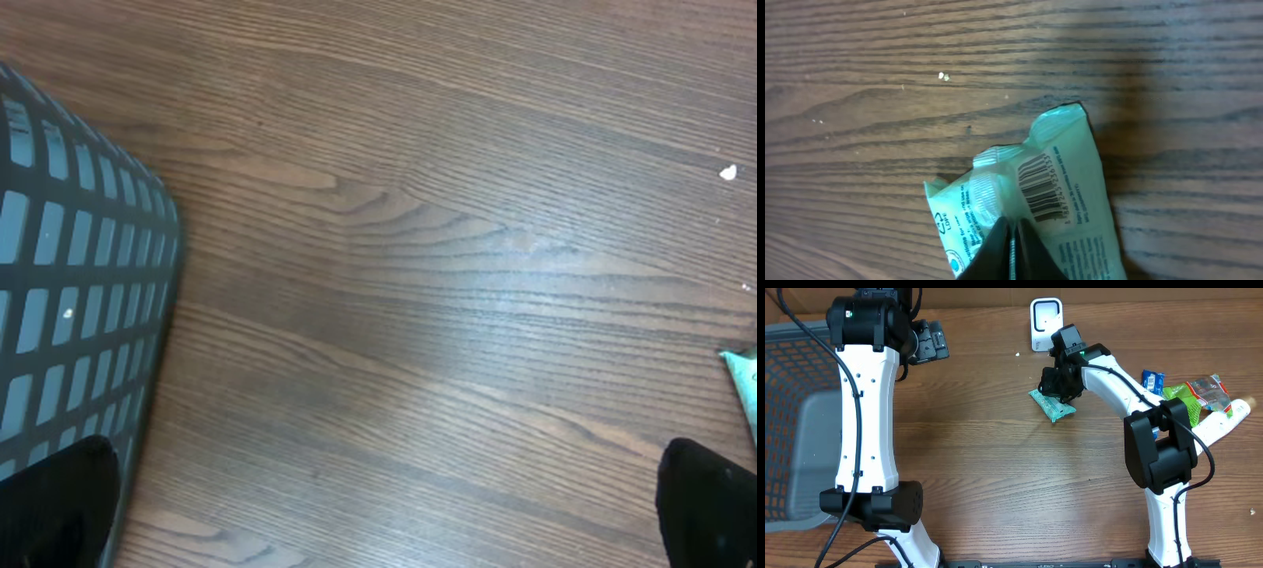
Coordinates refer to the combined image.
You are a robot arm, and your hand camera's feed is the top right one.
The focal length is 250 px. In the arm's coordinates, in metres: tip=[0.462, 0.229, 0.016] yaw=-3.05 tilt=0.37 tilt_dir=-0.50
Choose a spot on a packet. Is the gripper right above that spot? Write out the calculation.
Packet: pixel (1076, 219)
Where the gripper would land: (1028, 202)
Error right in the picture: about 0.023 m
Error up in the picture: about 0.007 m (measured in the arm's xy plane; from this camera angle, the point appears below the landing spot)
Picture right, in the arm's axes = (cos(yaw), sin(yaw)) = (cos(-3.05), sin(-3.05)) = (-0.996, -0.091)
Picture up, in the arm's axes = (-sin(yaw), cos(yaw)) = (0.091, -0.996)
Move = error right * picture right + error up * picture up = 0.023 * (-0.996, -0.091) + 0.007 * (0.091, -0.996) = (-0.022, -0.009) m
New position = tip + move = (0.462, 0.229) + (-0.022, -0.009) = (0.440, 0.220) m
Distance to move = sqrt((-0.022)^2 + (-0.009)^2) = 0.024 m
Lined up (within 0.02 m)? 0.024 >= 0.02, so no
